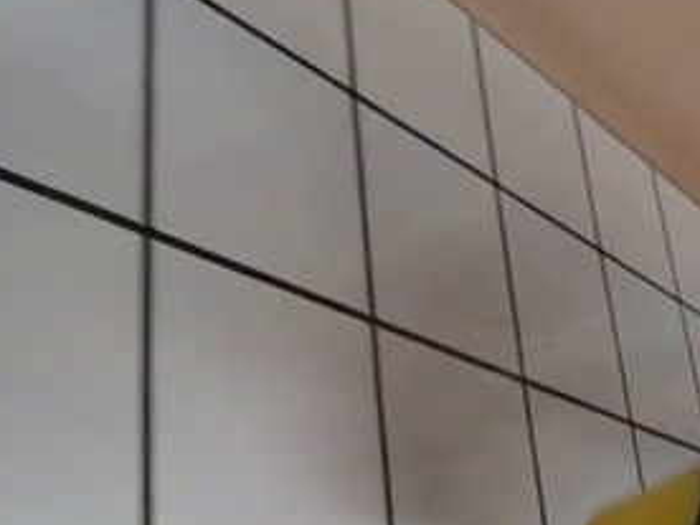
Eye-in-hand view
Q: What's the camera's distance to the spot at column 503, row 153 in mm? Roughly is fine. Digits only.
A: 500
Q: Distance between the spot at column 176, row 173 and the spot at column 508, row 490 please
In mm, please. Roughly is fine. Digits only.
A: 183
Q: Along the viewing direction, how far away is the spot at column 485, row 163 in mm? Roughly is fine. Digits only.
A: 481
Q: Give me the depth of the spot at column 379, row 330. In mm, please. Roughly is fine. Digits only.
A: 369
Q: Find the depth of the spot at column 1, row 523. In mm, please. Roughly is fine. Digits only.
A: 231
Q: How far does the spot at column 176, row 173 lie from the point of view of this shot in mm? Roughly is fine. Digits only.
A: 320
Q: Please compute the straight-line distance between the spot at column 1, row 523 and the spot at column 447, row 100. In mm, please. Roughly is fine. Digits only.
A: 306
